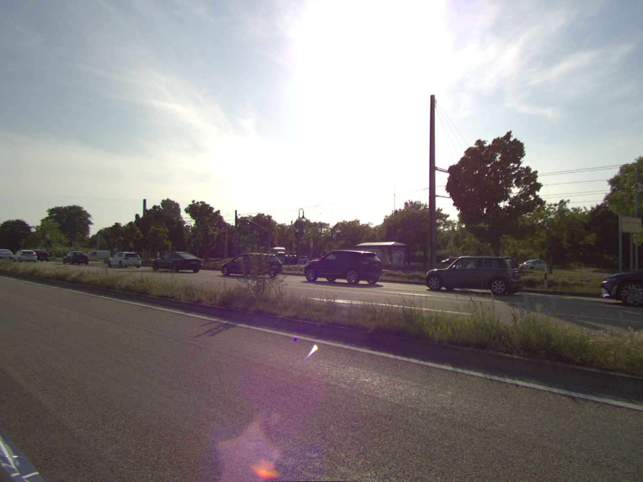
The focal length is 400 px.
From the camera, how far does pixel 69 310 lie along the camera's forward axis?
9.58 m

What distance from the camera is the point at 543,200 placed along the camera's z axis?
18.0 metres

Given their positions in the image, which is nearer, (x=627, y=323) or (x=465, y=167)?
(x=627, y=323)

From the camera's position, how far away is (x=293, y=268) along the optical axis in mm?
35641

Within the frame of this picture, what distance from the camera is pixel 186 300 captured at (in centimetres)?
990

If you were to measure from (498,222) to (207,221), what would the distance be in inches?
1126

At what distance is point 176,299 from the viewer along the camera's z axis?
1003 cm

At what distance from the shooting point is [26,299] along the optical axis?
1139 centimetres

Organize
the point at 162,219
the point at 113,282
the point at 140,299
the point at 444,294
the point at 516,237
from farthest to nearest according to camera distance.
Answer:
the point at 162,219 → the point at 516,237 → the point at 444,294 → the point at 113,282 → the point at 140,299

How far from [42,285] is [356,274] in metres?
13.1

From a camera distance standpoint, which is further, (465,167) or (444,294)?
(465,167)

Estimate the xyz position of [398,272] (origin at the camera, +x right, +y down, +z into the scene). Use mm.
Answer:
(5184, 2087, 27288)

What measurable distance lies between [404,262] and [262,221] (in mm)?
36744

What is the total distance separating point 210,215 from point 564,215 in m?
33.8

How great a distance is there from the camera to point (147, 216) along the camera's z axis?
63.3 meters

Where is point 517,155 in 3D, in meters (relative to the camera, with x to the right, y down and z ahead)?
(8.84, -3.76, 18.22)

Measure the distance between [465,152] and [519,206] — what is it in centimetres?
366

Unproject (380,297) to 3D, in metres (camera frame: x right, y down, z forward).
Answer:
(1.80, 1.66, 12.22)

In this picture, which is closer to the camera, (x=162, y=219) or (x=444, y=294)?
(x=444, y=294)

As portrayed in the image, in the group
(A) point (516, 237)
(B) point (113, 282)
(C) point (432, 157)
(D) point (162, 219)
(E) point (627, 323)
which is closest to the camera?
(E) point (627, 323)

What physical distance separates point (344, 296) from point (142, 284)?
606cm

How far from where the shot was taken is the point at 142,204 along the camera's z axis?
2664 inches

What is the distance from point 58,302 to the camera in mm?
10847
